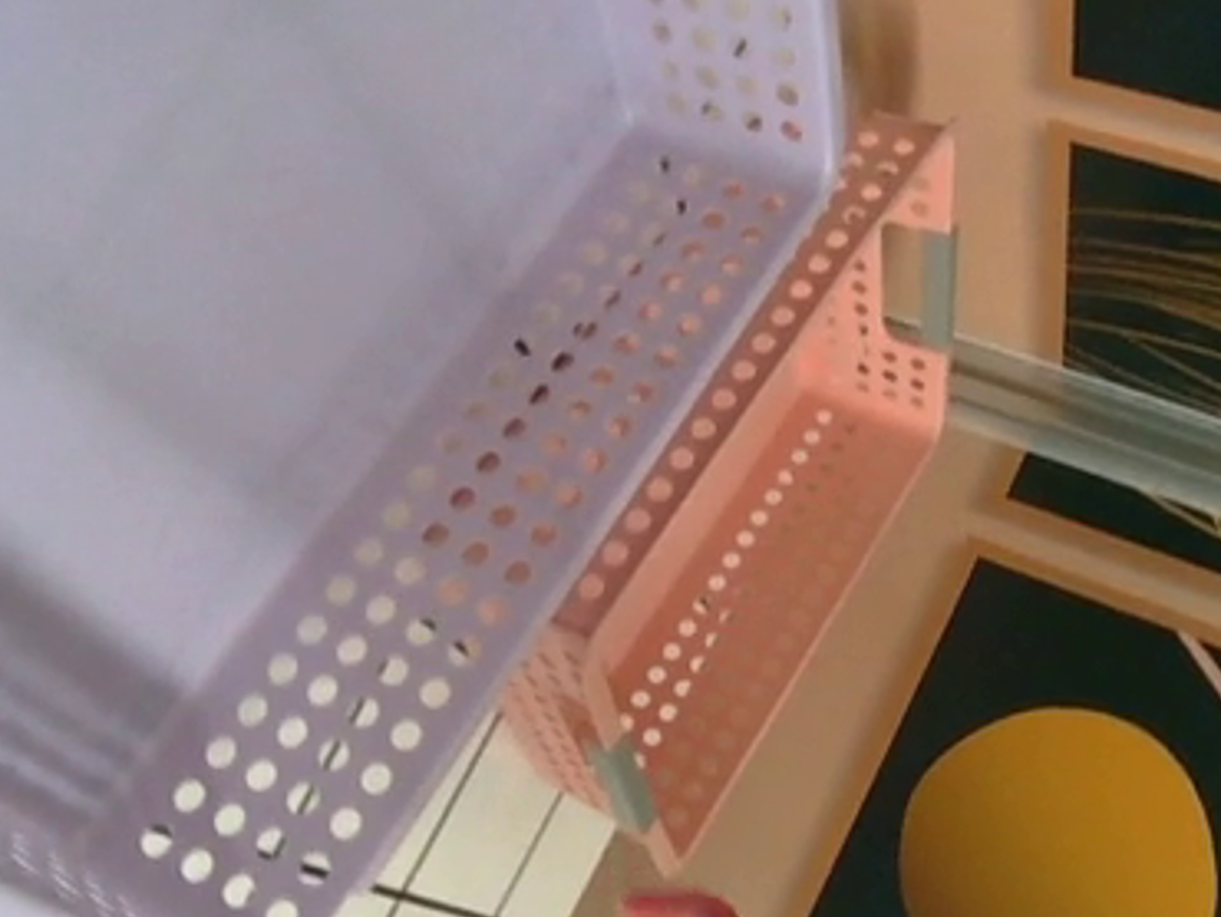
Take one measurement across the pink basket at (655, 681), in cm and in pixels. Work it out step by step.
Real size ≈ 31.1 cm
Opposite edges: (584, 796), (952, 182)
Apparent size = sqrt((952 - 584)^2 + (796 - 182)^2) = 716 px
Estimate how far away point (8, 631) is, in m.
0.315
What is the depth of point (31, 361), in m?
0.293
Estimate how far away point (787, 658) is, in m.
0.645
